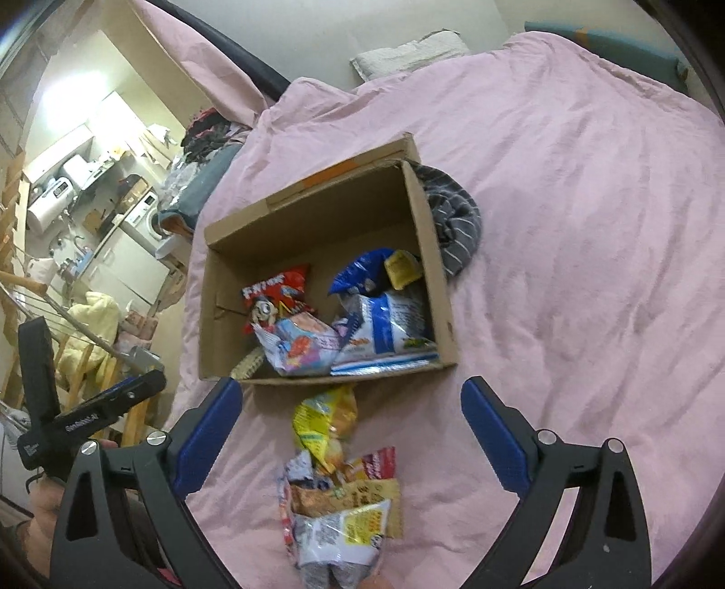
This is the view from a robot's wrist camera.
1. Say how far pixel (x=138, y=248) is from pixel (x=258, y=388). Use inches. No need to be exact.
Looks like 106 in.
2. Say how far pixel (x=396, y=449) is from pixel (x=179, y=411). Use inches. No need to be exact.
Looks like 15 in.
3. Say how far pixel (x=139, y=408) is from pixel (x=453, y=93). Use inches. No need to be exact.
Looks like 77 in.
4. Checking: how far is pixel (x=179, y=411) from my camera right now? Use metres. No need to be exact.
0.39 m from the camera.
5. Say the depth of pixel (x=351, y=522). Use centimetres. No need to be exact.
About 17 cm.
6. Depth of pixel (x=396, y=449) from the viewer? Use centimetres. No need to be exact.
Maybe 23 cm.
